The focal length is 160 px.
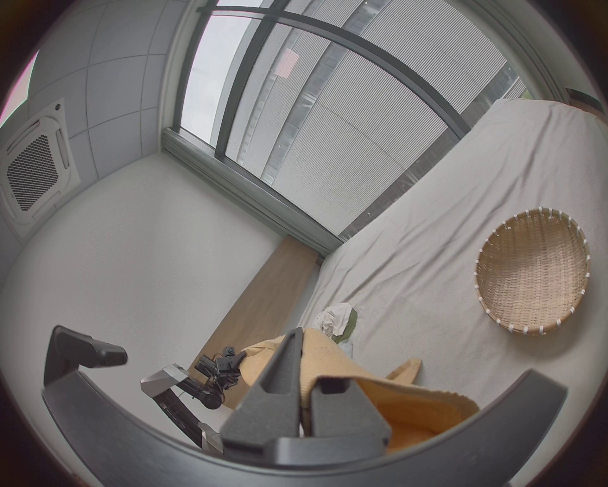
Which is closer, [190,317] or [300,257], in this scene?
[190,317]

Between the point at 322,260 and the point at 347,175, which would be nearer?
the point at 347,175

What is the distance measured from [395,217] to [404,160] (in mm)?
479

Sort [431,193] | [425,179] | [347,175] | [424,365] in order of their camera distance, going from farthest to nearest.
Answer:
[347,175], [425,179], [431,193], [424,365]

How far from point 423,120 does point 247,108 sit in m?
1.424

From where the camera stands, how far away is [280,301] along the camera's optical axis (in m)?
1.244

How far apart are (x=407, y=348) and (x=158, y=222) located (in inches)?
72.79

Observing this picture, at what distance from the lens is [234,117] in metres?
1.256

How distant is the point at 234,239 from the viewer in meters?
1.448

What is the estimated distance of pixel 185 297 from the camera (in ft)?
3.233

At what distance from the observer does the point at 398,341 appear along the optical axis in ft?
1.383

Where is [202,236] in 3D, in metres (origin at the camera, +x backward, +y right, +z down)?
(-1.312, -0.889, -0.068)

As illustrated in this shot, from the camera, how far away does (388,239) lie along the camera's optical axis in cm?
86.3

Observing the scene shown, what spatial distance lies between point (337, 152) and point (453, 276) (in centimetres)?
115.9

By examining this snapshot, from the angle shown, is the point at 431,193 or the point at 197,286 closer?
the point at 431,193

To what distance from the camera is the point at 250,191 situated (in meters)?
1.485

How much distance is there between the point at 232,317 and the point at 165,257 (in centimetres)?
72.2

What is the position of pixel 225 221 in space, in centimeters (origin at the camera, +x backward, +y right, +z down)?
(-150.8, -76.2, -22.3)

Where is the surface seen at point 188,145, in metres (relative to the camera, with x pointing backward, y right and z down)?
(-1.387, -1.247, -1.069)

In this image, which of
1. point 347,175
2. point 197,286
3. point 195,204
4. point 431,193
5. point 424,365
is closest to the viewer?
point 424,365

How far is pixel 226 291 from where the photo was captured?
115.2 centimetres

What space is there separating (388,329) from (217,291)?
3.725ft

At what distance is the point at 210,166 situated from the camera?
1447 mm
